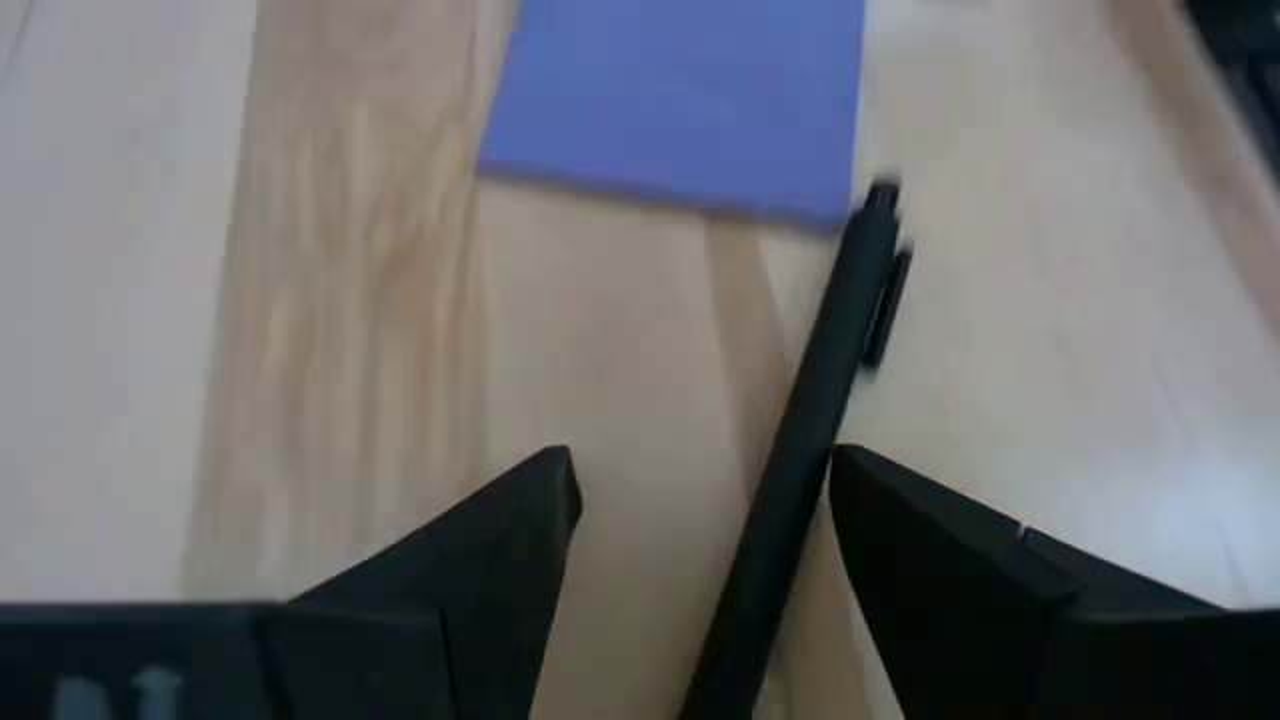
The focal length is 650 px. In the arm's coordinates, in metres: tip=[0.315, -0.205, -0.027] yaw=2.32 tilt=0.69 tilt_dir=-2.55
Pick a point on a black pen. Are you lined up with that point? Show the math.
Black pen: pixel (811, 423)
Where the gripper would land, going straight down: (698, 482)
Offset right in the picture ≈ 0.017 m
Offset up in the picture ≈ 0.010 m
Picture right, in the arm's axes = (cos(yaw), sin(yaw)) = (cos(2.32), sin(2.32)) = (-0.681, 0.732)
Picture up, in the arm's axes = (-sin(yaw), cos(yaw)) = (-0.732, -0.681)
Move = offset right * picture right + offset up * picture up = 0.017 * (-0.681, 0.732) + 0.010 * (-0.732, -0.681) = (-0.019, 0.006) m
Target = tip + move = (0.315, -0.205) + (-0.019, 0.006) = (0.296, -0.199) m
Distance to move = sqrt((-0.019)^2 + 0.006^2) = 0.01992 m
Lined up (within 0.02 m)? 0.01992 < 0.02, so yes
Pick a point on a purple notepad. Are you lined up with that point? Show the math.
Purple notepad: pixel (681, 101)
Where the gripper would land, going straight down: (698, 482)
Offset right in the picture ≈ -0.002 m
Offset up in the picture ≈ 0.080 m
Picture right, in the arm's axes = (cos(yaw), sin(yaw)) = (cos(2.32), sin(2.32)) = (-0.681, 0.732)
Picture up, in the arm's axes = (-sin(yaw), cos(yaw)) = (-0.732, -0.681)
Move = offset right * picture right + offset up * picture up = -0.002 * (-0.681, 0.732) + 0.080 * (-0.732, -0.681) = (-0.057, -0.056) m
Target = tip + move = (0.315, -0.205) + (-0.057, -0.056) = (0.258, -0.261) m
Distance to move = sqrt((-0.057)^2 + (-0.056)^2) = 0.080 m
Lined up (within 0.02 m)? 0.080 >= 0.02, so no
